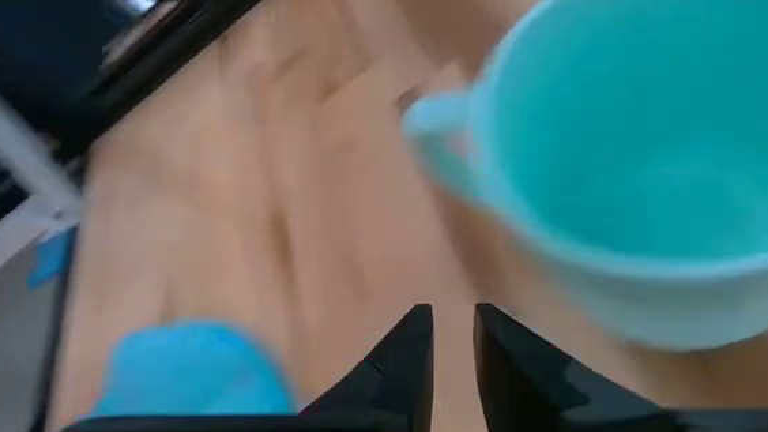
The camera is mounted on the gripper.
Should the jaws be shifted right to match up with the light turquoise mug? Answer: yes
Give the vertical distance between the gripper's pointing direction and the light turquoise mug in the hand-mounted camera view. (in inches) Just the number. Count up as positive. Answer: 0.8
